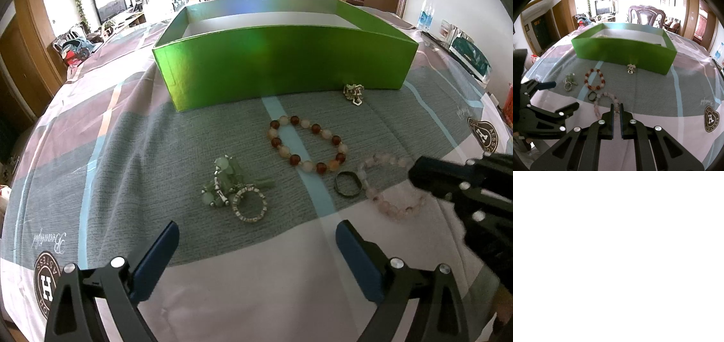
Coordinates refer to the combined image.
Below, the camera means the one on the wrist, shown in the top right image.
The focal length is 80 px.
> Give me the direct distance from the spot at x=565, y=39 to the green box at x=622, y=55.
505 millimetres
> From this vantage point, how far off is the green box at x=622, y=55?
178 millimetres
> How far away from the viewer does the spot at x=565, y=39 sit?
412 millimetres
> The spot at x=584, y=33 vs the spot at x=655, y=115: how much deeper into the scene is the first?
95 millimetres
